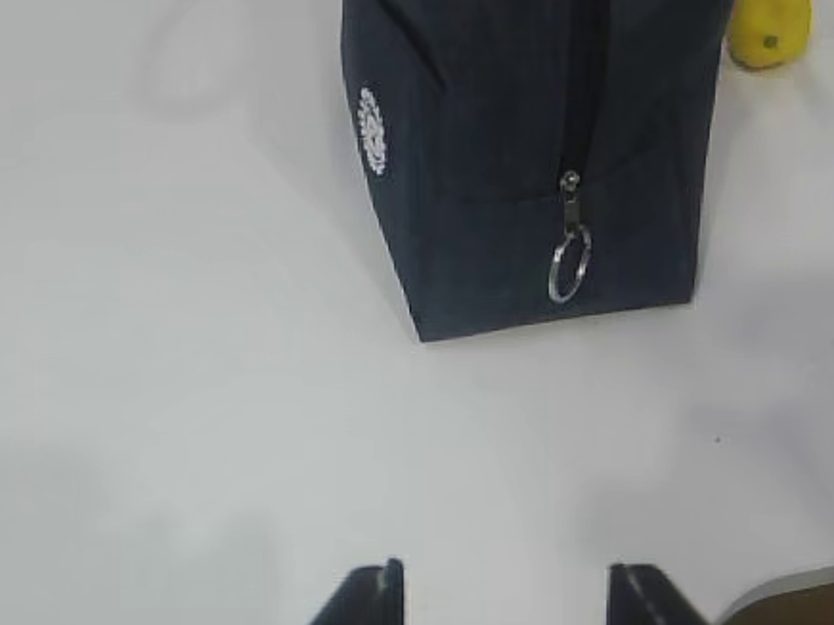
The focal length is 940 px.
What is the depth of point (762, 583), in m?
0.382
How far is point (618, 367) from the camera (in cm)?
42.3
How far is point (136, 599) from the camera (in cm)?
38.0
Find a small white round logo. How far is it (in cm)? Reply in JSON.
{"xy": [370, 119], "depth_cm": 40.5}
